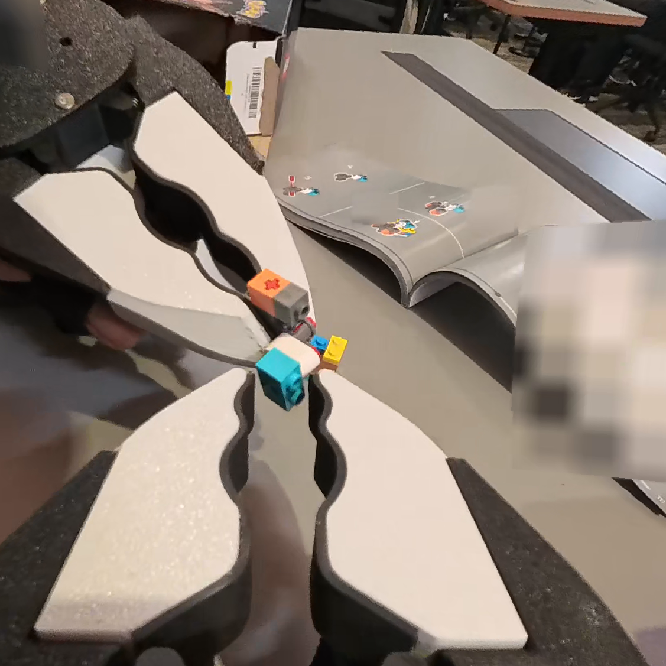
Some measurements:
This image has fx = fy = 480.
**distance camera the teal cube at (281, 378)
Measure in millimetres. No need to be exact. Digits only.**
127

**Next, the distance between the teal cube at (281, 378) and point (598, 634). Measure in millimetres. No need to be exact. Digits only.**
86

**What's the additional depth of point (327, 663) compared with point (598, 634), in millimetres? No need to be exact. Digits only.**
81

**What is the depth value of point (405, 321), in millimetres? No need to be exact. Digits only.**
290

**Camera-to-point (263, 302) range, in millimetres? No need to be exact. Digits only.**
138

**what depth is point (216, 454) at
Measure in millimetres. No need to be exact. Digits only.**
90

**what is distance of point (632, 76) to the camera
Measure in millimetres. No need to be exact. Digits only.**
3933

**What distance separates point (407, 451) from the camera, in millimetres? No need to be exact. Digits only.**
97

